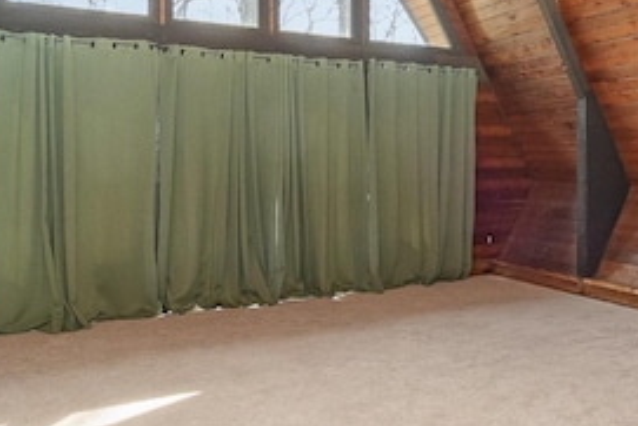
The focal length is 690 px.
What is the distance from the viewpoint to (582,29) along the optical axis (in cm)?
466

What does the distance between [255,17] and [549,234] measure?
119 inches

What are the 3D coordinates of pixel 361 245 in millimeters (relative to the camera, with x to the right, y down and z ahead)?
(372, 255, 5557)

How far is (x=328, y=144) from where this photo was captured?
17.7 ft

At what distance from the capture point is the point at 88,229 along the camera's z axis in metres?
4.83

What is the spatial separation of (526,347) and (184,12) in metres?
3.29

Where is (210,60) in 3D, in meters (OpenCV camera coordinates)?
(-0.71, -1.08, 5.04)

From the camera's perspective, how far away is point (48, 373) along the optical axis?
3.86 metres

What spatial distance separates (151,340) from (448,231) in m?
2.56

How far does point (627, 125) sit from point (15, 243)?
424 cm

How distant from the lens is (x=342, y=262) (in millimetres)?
5449

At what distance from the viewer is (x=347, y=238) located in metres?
5.44

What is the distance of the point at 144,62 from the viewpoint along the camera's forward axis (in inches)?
192

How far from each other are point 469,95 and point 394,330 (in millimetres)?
2380

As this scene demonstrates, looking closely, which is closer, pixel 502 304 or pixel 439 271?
pixel 502 304

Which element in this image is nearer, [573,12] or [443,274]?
[573,12]

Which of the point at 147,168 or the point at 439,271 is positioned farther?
the point at 439,271

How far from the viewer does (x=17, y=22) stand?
4718 millimetres

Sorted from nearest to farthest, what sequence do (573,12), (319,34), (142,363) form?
1. (142,363)
2. (573,12)
3. (319,34)

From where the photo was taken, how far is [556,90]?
531cm

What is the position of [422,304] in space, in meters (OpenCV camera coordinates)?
(0.78, 0.66, 5.03)

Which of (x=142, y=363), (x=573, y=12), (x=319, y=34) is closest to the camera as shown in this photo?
(x=142, y=363)

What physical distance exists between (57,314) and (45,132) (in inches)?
44.2
